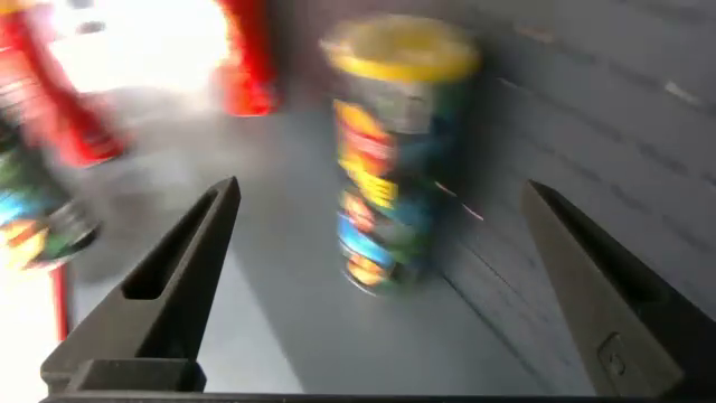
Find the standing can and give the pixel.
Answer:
[397,157]

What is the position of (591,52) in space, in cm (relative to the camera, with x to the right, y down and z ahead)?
(11.0, -6.9, 16.9)

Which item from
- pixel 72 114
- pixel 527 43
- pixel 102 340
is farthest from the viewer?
pixel 72 114

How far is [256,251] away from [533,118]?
269mm

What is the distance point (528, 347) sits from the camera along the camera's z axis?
28.1 centimetres

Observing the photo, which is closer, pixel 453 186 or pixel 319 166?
pixel 453 186

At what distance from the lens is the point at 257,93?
493mm

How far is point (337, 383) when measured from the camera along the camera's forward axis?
278mm

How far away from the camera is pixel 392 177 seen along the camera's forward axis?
237mm

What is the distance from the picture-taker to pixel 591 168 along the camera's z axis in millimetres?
191

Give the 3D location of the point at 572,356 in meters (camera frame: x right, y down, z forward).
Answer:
(0.154, 0.111, 0.258)

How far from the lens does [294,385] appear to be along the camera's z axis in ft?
0.911

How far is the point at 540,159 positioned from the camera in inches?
8.49

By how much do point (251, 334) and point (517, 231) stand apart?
8.86 inches

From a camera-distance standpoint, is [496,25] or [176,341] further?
[496,25]

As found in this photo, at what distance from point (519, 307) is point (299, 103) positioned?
0.363 metres

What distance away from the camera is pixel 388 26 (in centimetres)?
22.1

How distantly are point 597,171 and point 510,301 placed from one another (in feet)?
0.444
